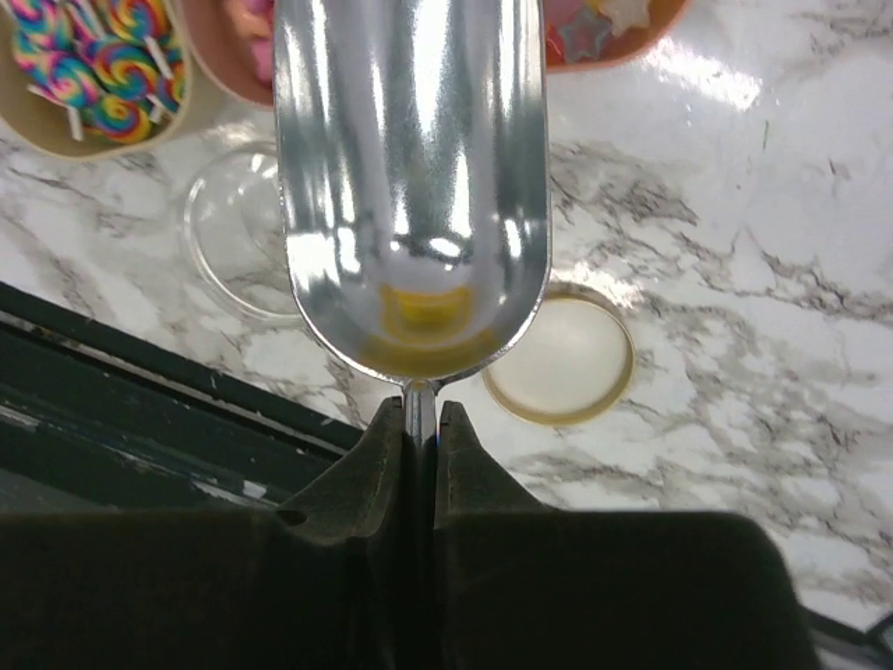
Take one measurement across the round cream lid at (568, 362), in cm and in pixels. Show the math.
Real size ~ 8.8 cm
Endpoints: (524, 419), (613, 306)
Size in pixels = sqrt((613 - 524)**2 + (419 - 306)**2) = 144 px
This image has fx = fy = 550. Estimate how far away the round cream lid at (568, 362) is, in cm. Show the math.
Depth = focal length * real size / size in pixels = 550 * 8.8 / 144 = 33.6 cm
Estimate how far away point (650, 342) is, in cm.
31.3
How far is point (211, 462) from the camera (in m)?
0.390
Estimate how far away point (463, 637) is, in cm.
3.0
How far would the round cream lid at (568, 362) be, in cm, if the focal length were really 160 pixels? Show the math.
Depth = focal length * real size / size in pixels = 160 * 8.8 / 144 = 9.8 cm
